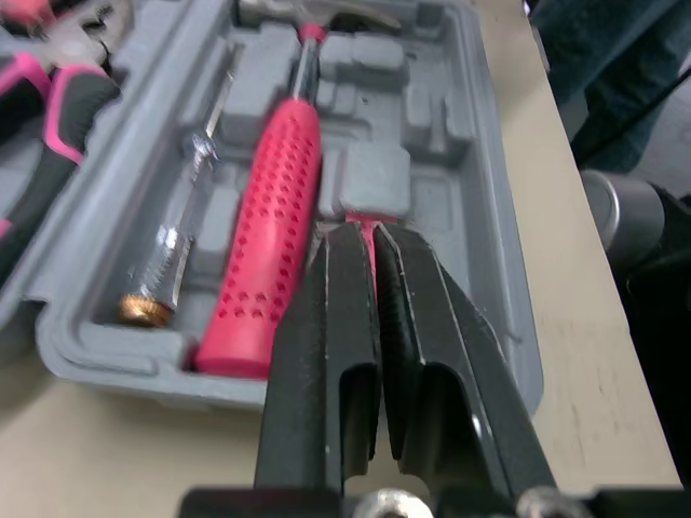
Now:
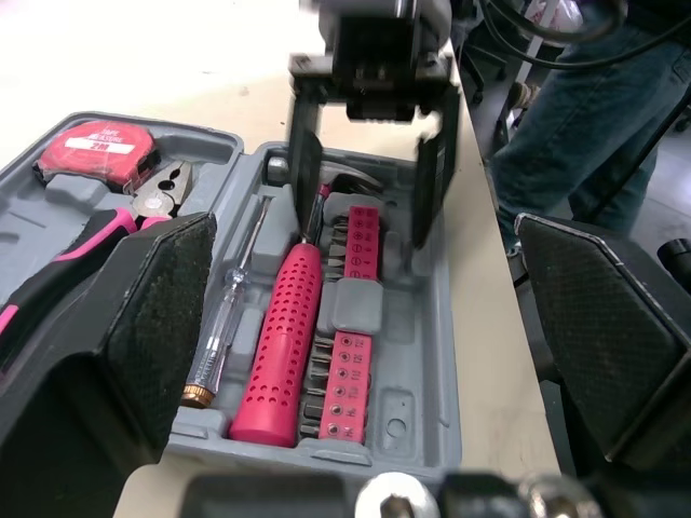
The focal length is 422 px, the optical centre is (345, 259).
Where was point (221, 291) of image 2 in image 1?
[178, 166]
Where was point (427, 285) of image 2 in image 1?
[470, 151]
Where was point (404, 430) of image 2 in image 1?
hidden
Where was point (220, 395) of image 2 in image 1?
[183, 311]
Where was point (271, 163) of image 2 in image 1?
[243, 0]
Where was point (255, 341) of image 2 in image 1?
[230, 233]
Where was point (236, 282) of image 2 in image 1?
[201, 154]
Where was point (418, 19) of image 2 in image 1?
out of view
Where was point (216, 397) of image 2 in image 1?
[176, 314]
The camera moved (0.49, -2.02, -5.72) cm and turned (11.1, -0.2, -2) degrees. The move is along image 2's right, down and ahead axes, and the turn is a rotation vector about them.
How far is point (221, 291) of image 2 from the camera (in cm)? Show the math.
In image 1: (178, 166)
Lens distortion: small
With the camera's turn undone = (178, 166) rotated by (-11.1, 0.2, 2) degrees = (186, 244)
Disparity in y = 244 − 291 = -47 px
Pixels from centre = 244 − 259 = -15 px
Depth = (focal length × move down − pixels from centre × move ahead) / disparity = (422 × (-2.02) − (-15) × (-5.72)) / (-47) = (-852.44 − 85.8) / (-47) = -938.24 / (-47) = 20.0 cm
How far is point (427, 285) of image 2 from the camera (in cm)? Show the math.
In image 1: (470, 151)
Lens distortion: small
With the camera's turn undone = (470, 151) rotated by (-11.1, 0.2, 2) degrees = (470, 239)
Disparity in y = 239 − 285 = -46 px
Pixels from centre = 239 − 259 = -20 px
Depth = (focal length × move down − pixels from centre × move ahead) / disparity = (422 × (-2.02) − (-20) × (-5.72)) / (-46) = (-852.44 − 114.4) / (-46) = -966.84 / (-46) = 21.0 cm
